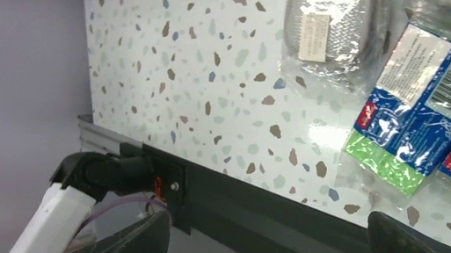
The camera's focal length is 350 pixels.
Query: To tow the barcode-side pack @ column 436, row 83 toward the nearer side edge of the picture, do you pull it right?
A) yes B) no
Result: A) yes
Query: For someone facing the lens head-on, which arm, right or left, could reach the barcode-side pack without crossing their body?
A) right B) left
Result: B) left
